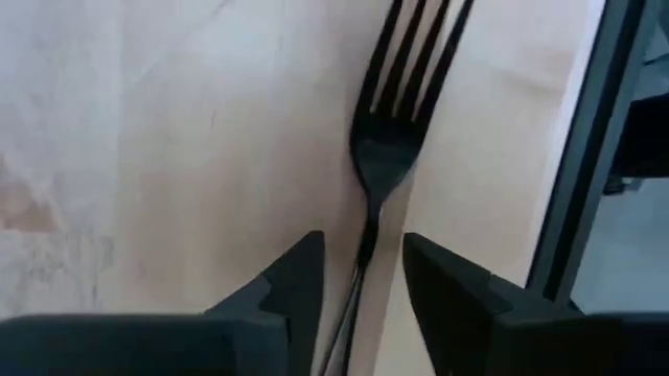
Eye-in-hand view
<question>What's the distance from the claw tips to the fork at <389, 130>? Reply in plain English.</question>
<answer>The fork at <389, 130> lies roughly 4.2 centimeters from the fingertips.</answer>
